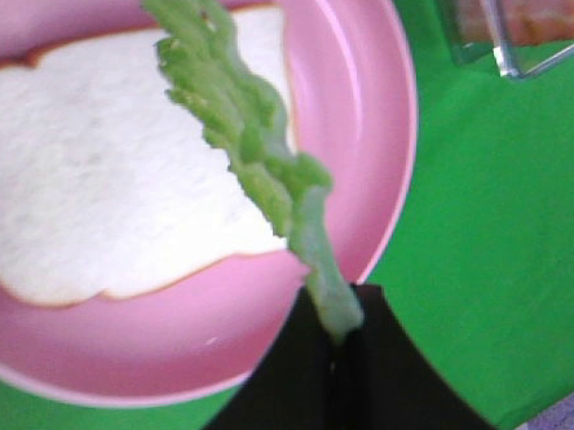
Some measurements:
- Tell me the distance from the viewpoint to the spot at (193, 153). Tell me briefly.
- About 25.5 cm.
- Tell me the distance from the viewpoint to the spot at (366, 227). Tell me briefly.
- About 30.1 cm.
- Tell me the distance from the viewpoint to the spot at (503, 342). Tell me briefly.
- About 37.8 cm.
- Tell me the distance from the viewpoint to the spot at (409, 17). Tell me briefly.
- About 31.1 cm.
